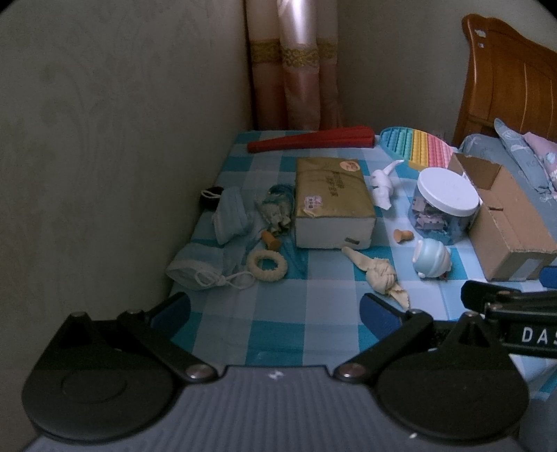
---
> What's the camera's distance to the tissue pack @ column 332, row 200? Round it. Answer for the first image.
The range from the camera to the tissue pack @ column 332, row 200 is 29 cm.
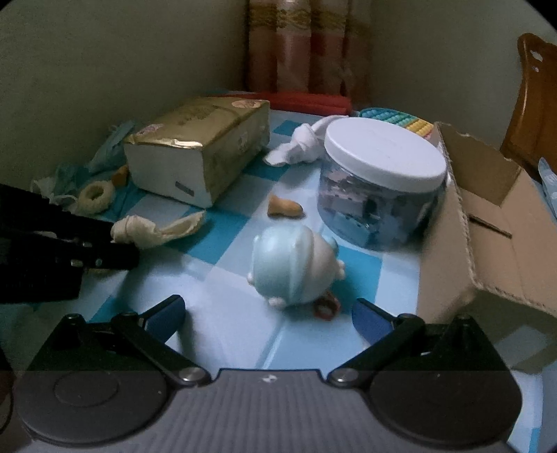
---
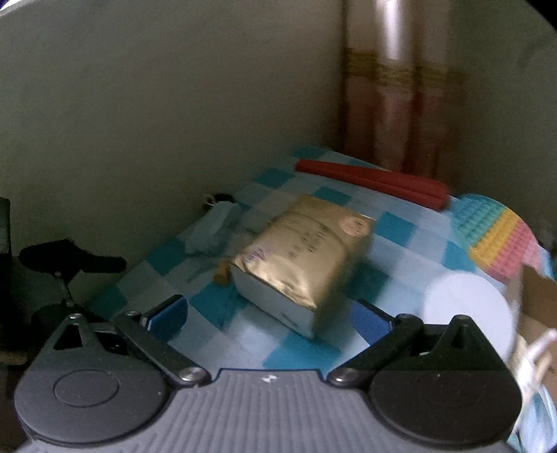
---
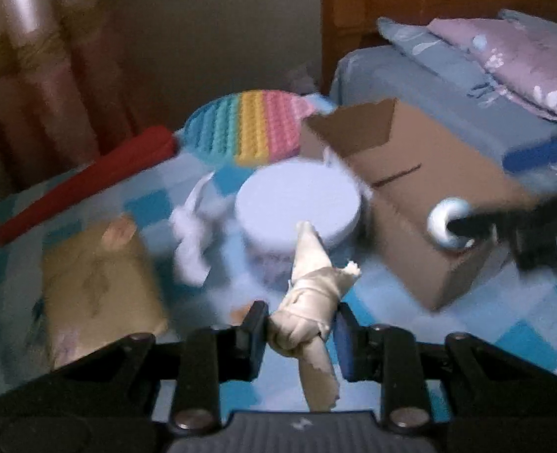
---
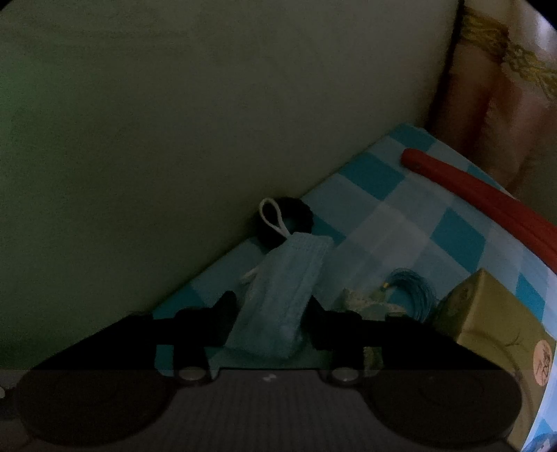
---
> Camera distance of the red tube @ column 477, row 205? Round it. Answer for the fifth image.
The red tube @ column 477, row 205 lies at roughly 21 cm from the camera.
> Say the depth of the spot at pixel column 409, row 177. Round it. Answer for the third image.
The range from the camera to the spot at pixel column 409, row 177 is 38 cm.
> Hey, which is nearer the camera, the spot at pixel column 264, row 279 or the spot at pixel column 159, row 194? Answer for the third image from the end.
Checking the spot at pixel column 264, row 279 against the spot at pixel column 159, row 194, the one with less depth is the spot at pixel column 264, row 279.
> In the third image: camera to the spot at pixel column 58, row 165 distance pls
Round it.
Relative to the camera, the spot at pixel column 58, row 165 sits at a depth of 19 cm.
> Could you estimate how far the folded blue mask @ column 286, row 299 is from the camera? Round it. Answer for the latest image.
The folded blue mask @ column 286, row 299 is at a depth of 14 cm.
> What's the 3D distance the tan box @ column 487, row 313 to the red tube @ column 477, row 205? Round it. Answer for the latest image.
The actual distance between the tan box @ column 487, row 313 and the red tube @ column 477, row 205 is close to 18 cm.
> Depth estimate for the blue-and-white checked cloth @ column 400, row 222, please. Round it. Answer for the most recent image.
The blue-and-white checked cloth @ column 400, row 222 is at a depth of 20 cm.
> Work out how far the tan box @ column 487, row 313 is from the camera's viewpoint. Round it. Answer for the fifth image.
The distance between the lens and the tan box @ column 487, row 313 is 9 cm.
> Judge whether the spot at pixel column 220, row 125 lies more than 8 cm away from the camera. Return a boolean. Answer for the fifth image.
true
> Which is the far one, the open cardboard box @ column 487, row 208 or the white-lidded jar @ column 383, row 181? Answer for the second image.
Comparing the white-lidded jar @ column 383, row 181 and the open cardboard box @ column 487, row 208, the more distant object is the open cardboard box.
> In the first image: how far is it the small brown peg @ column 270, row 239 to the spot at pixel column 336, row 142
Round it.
Straight-line distance, the small brown peg @ column 270, row 239 to the spot at pixel column 336, row 142: 30 cm.
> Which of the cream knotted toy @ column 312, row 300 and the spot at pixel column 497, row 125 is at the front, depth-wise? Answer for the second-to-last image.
From the camera's viewpoint, the closer of the cream knotted toy @ column 312, row 300 and the spot at pixel column 497, row 125 is the cream knotted toy @ column 312, row 300.
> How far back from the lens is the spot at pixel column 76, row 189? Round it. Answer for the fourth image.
Measured from the camera, the spot at pixel column 76, row 189 is 41 cm away.
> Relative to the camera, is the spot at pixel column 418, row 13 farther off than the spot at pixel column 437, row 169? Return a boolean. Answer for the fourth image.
true
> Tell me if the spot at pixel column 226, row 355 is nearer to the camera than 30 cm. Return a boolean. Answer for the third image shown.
true
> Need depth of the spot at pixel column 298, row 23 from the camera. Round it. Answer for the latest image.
The spot at pixel column 298, row 23 lies at roughly 10 cm from the camera.
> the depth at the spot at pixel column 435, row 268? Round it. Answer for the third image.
The spot at pixel column 435, row 268 sits 28 cm from the camera.
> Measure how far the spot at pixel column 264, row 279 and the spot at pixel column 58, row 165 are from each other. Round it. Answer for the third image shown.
A string stretched from the spot at pixel column 264, row 279 to the spot at pixel column 58, row 165 would measure 24 cm.
